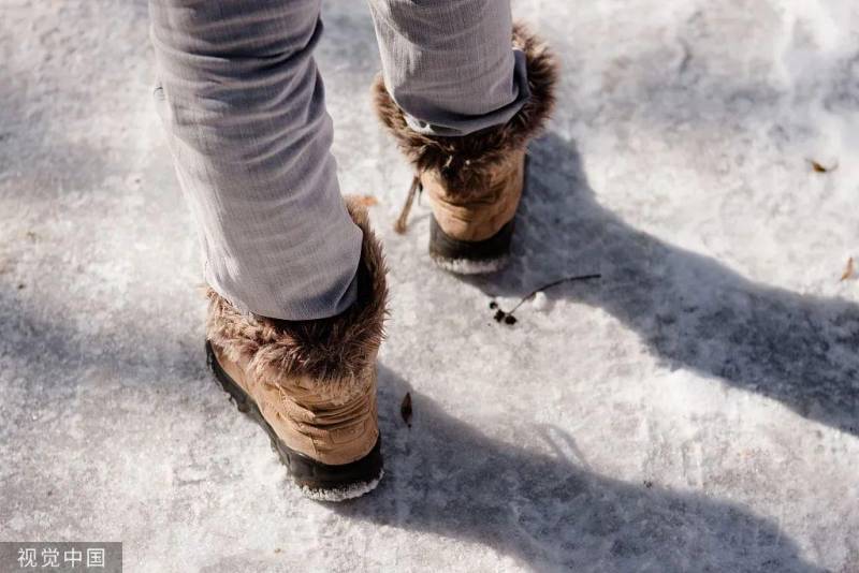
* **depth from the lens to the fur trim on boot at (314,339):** 1.08 m
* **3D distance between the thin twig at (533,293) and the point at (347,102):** 0.32 m
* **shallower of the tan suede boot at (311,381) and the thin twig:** the tan suede boot
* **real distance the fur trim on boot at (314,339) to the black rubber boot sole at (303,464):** 0.17 m
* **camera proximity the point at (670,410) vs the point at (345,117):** the point at (670,410)
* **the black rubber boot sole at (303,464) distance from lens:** 1.21 m
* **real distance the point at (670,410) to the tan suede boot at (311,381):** 0.38 m
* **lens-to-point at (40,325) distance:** 1.33 m
